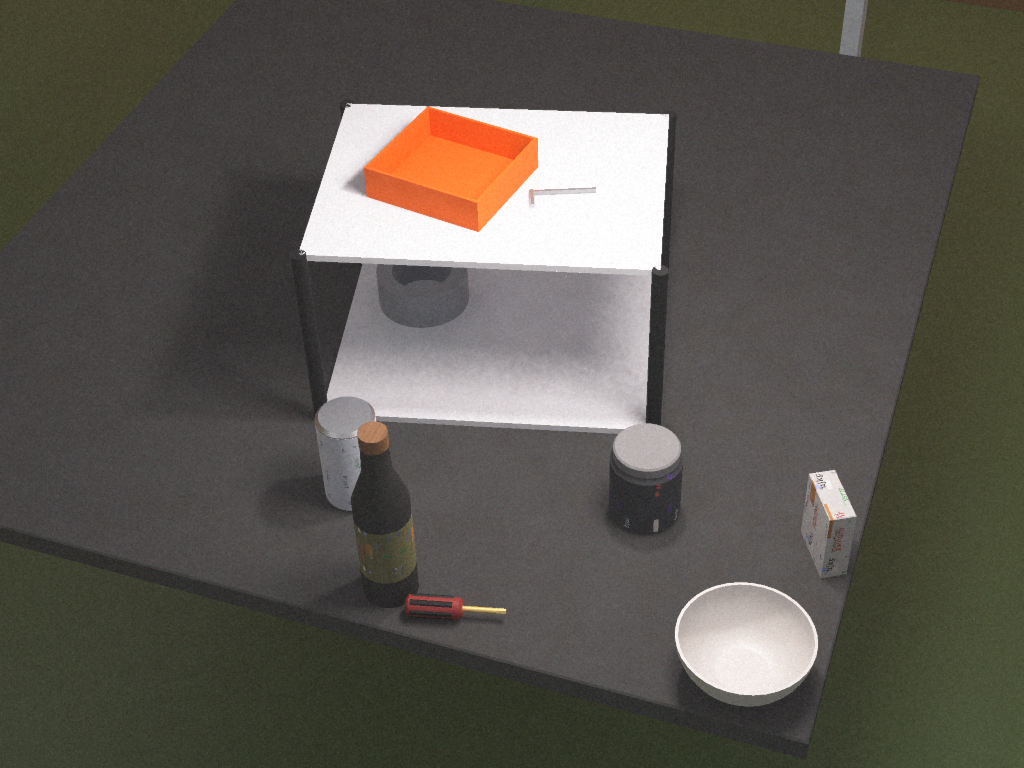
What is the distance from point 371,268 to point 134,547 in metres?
0.527

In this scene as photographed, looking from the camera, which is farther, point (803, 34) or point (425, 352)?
point (803, 34)

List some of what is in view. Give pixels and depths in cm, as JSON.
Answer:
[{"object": "can", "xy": [341, 446], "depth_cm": 172.3}, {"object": "hex key", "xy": [557, 192], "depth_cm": 180.6}]

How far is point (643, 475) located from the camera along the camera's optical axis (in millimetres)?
1698

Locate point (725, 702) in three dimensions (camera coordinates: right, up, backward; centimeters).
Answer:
(20.8, -31.1, -156.4)

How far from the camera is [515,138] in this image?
183.5 centimetres

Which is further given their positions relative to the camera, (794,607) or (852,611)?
(852,611)

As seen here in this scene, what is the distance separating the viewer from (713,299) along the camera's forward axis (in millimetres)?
2052

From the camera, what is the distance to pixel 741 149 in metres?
2.295

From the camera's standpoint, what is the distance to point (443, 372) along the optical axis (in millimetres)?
1951

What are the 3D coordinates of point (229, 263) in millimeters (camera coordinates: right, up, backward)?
(-376, 160, -2133)

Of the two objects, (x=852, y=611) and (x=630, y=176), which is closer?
(x=630, y=176)

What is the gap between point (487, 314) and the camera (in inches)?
79.88

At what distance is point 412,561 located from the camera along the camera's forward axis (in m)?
1.670

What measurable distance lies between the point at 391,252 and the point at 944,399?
1436mm

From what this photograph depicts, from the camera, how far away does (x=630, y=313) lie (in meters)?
2.023

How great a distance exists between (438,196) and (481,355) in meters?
0.277

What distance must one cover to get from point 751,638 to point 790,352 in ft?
1.500
